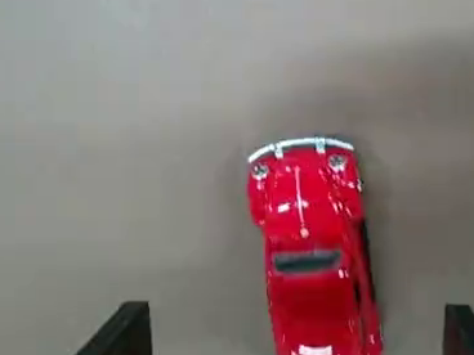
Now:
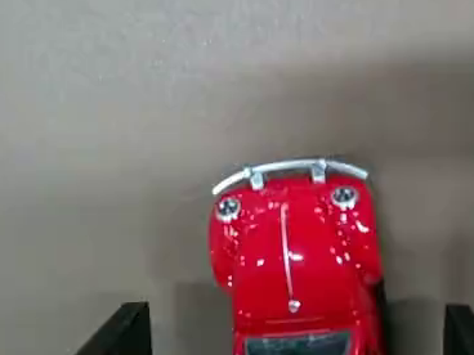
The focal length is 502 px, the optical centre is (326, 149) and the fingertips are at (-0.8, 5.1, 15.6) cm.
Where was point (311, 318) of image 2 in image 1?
[315, 243]
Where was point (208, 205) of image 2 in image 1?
[244, 167]
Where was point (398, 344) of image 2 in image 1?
[380, 258]
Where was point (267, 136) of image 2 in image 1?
[289, 107]
